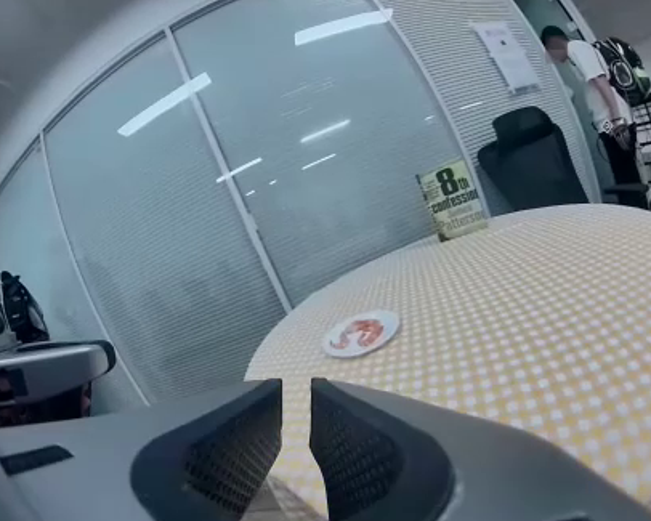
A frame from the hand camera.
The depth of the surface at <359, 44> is 98.9 cm.
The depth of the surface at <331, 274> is 111.8 cm.
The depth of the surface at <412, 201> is 110.2 cm.
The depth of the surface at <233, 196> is 104.1 cm.
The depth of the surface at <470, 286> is 45.3 cm.
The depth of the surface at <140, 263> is 104.1 cm.
